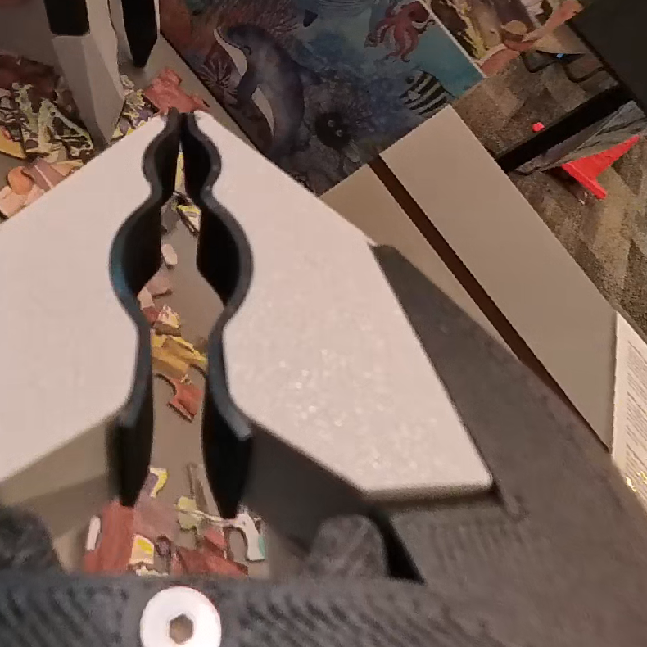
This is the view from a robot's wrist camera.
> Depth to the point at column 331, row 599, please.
5.9 cm
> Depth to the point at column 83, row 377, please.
7.4 cm
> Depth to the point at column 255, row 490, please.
7.9 cm
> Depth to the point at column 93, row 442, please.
6.9 cm
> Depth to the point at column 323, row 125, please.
32.9 cm
